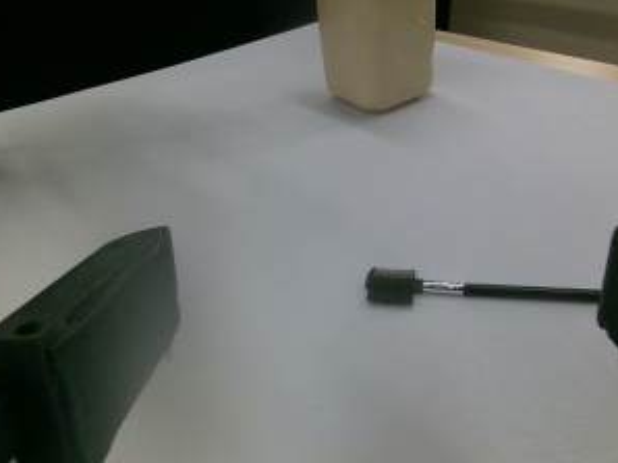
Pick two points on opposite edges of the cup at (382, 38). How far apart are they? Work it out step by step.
Real size ≈ 9.5 cm
Edge pixels: (322, 38), (432, 38)
Apparent size = 432 - 322 = 110 px
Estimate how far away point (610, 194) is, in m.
0.278
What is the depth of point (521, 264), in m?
0.238
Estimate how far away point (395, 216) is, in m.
0.281
